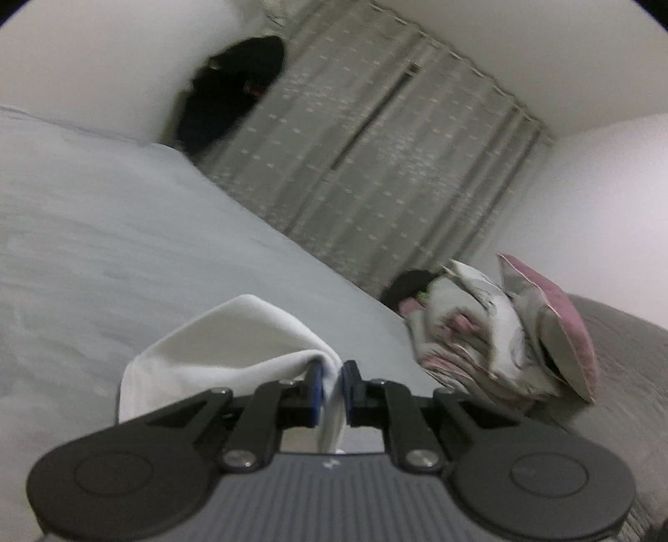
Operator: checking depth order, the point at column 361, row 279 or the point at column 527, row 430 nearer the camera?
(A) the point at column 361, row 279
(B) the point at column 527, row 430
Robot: B
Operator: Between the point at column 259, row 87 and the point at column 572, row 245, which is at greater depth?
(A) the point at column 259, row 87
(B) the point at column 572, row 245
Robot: A
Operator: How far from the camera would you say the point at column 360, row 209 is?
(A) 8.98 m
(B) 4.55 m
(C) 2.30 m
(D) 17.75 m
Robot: C
